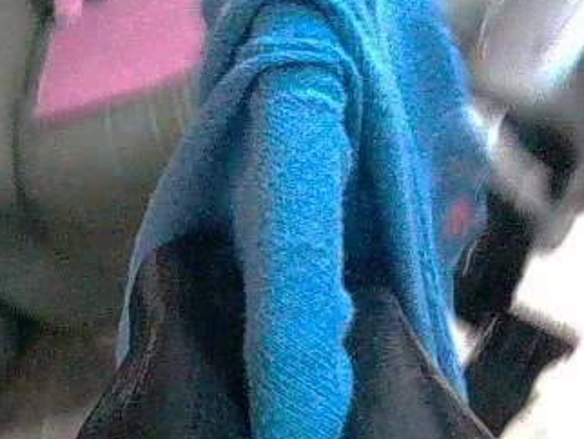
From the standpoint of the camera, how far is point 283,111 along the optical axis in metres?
0.070

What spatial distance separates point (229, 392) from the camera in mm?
64

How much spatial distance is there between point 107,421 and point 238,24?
0.044 metres

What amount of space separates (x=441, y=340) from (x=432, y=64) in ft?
0.154

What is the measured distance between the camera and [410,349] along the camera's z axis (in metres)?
0.071

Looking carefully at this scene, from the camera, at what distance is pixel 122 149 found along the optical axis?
93.6 centimetres

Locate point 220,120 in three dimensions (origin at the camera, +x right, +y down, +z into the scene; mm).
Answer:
(-8, -11, 80)

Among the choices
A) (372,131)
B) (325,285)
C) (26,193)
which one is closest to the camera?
(325,285)

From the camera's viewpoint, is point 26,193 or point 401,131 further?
point 26,193

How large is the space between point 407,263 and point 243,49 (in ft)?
0.099

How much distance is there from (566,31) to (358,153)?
0.629 ft

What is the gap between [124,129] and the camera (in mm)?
935

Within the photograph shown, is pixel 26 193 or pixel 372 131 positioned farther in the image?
pixel 26 193

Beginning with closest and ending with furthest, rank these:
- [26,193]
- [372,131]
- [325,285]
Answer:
[325,285], [372,131], [26,193]

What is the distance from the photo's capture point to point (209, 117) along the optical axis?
0.080m

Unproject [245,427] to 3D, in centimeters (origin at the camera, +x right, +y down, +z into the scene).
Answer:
(-0.4, 1.7, 6.1)

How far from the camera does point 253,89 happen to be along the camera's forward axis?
0.076 m

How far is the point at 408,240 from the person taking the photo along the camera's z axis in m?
0.086

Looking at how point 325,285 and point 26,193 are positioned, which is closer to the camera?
point 325,285

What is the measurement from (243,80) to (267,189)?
1.5 centimetres

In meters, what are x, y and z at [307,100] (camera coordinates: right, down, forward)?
(0.001, -0.011, 0.071)

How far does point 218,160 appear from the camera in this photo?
83mm
